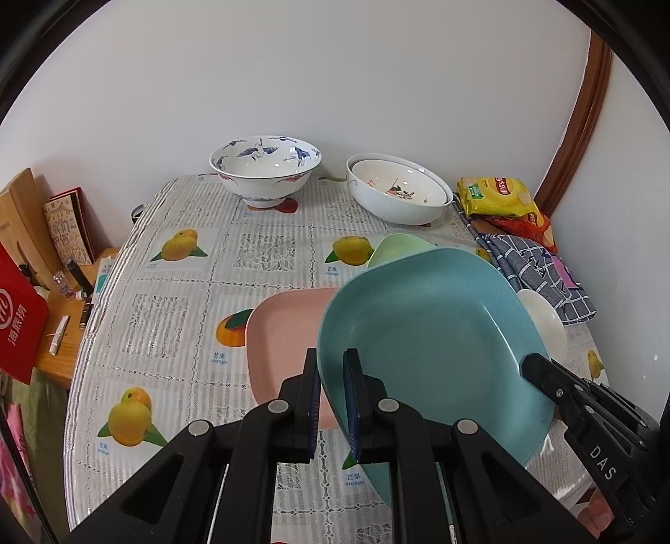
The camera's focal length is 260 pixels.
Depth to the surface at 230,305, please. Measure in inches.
The distance between the lens and the surface at 230,305 is 10.8 inches.
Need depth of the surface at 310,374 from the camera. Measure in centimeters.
In camera coordinates, the surface at 310,374 has a depth of 9.6 centimeters.
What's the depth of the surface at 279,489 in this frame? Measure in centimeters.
The distance between the lens and the surface at 279,489 is 16.8 centimeters.
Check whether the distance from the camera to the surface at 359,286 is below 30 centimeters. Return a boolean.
true
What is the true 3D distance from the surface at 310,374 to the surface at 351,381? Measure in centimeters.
From the surface at 310,374 to the surface at 351,381 it is 1.6 centimeters.
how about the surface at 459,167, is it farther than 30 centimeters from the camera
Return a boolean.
true
